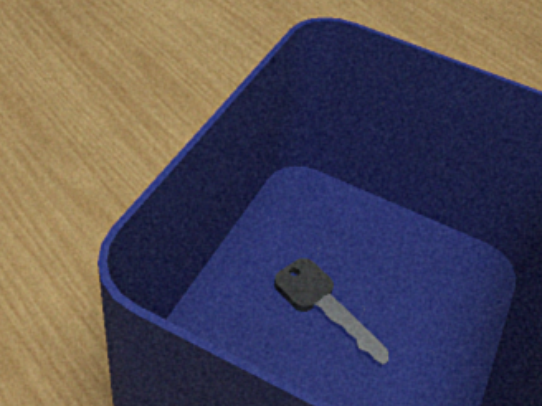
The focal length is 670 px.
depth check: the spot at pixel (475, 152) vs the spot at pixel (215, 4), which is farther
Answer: spot at pixel (215, 4)
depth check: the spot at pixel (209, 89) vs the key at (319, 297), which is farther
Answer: spot at pixel (209, 89)
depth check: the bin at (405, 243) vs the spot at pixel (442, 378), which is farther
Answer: bin at (405, 243)
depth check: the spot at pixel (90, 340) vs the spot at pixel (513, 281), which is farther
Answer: spot at pixel (513, 281)
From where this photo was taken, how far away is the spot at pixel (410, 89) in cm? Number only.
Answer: 24.7
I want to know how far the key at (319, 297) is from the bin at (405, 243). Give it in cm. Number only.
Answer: 5.0
